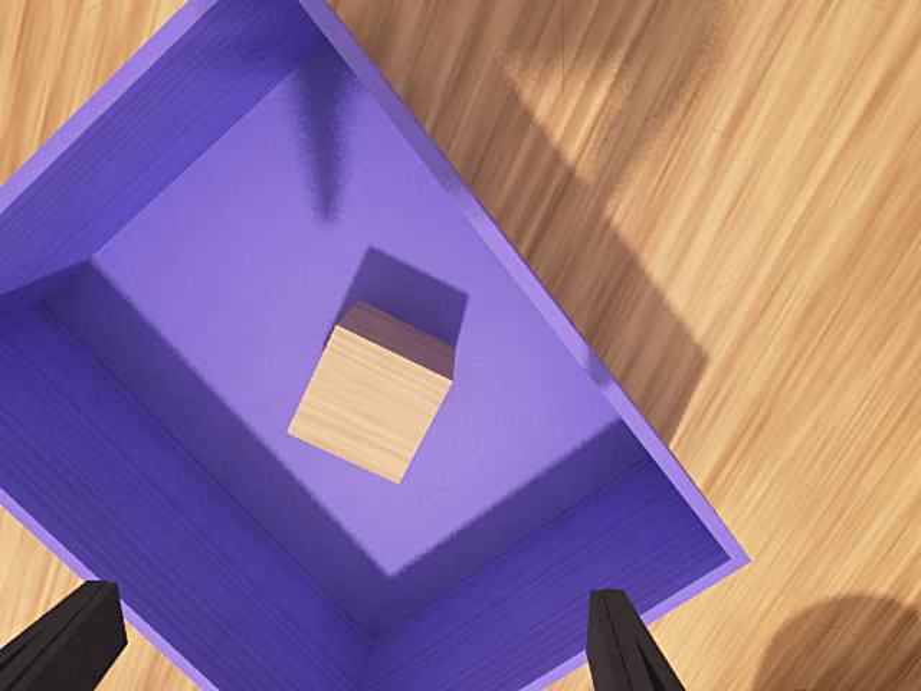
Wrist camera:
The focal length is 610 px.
Compared with the fingertips, the bin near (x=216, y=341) sits off to the side by 7.5 cm left.
To face pixel (x=633, y=350) head-on, the hand should translate 8.0 cm right and 1.0 cm up.
The along-axis distance from the fingertips to the cube works out to 8.7 cm.
Laterally, pixel (x=223, y=251) lies away from the gripper tips by 6.8 cm left.
The sideways correction needed to align the end effector with pixel (x=698, y=462) is 10.9 cm right.
